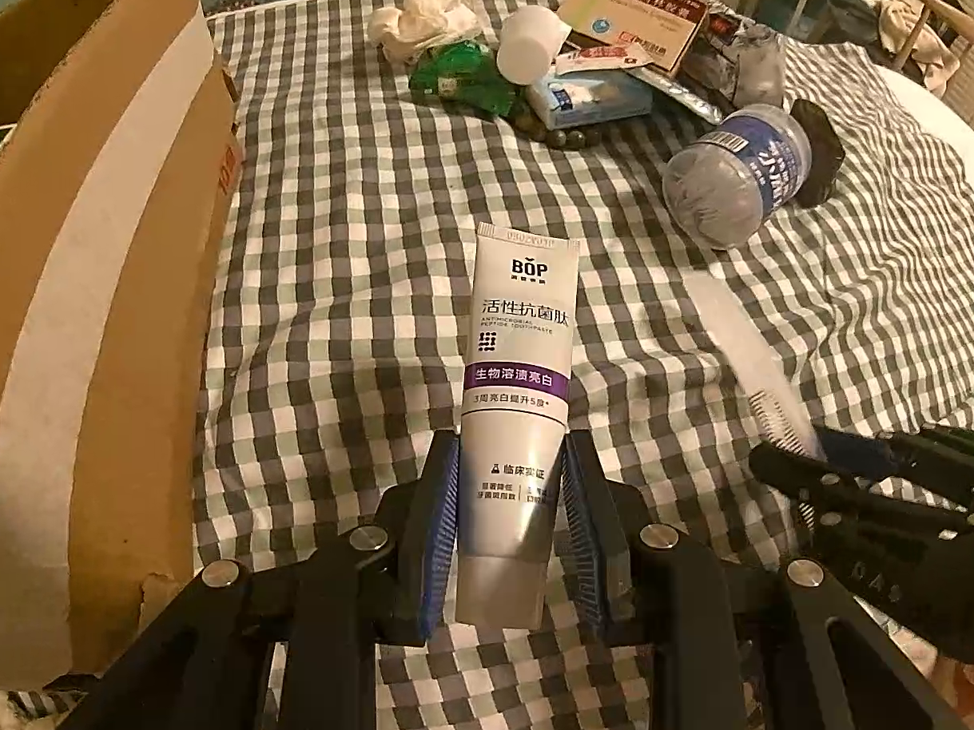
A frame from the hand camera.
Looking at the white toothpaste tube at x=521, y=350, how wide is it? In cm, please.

about 3 cm

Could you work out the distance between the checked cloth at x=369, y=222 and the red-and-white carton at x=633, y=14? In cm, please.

about 25 cm

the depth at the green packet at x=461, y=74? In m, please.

about 0.28 m

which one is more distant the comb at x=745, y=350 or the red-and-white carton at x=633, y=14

the red-and-white carton

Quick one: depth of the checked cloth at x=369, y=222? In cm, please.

about 24 cm

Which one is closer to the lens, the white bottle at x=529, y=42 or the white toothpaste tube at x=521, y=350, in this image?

the white toothpaste tube

